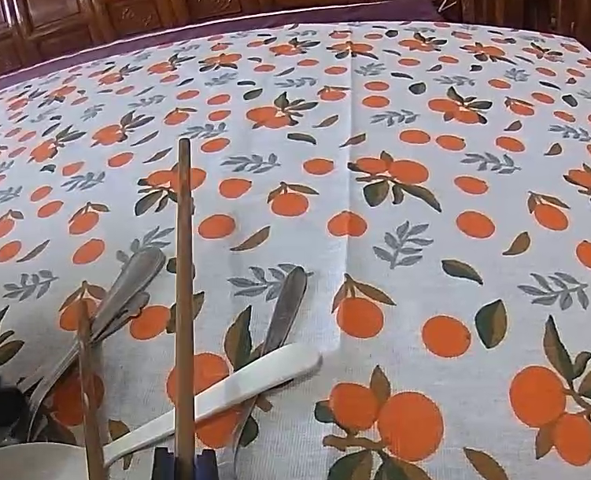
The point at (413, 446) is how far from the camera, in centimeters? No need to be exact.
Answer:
Looks like 16 centimeters.
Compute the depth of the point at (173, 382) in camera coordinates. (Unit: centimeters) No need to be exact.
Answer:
The point at (173, 382) sits about 19 centimeters away.
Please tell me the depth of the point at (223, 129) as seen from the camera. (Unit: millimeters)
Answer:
Roughly 360 millimeters from the viewpoint.
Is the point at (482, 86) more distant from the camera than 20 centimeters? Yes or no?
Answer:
yes
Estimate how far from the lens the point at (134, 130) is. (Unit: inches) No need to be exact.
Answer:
The camera is 15 inches from the point at (134, 130).
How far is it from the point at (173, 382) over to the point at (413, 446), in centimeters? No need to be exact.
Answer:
My estimate is 10 centimeters.
